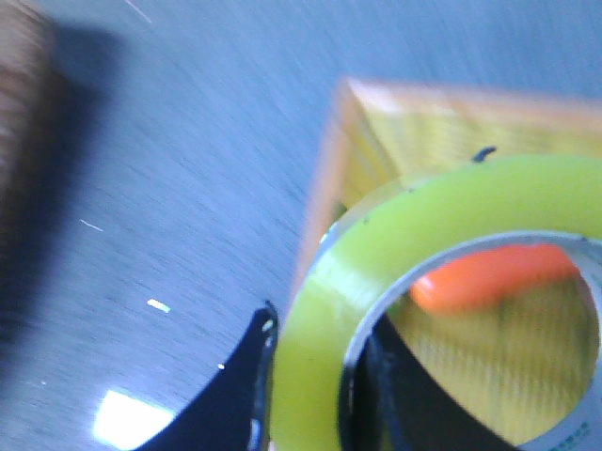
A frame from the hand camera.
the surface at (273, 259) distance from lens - 35.4 centimeters
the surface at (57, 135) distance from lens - 41.2 centimeters
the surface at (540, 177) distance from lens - 7.7 centimeters
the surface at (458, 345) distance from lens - 30.4 centimeters
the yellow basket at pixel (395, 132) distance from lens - 30.2 centimeters
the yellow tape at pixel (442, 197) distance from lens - 7.9 centimeters
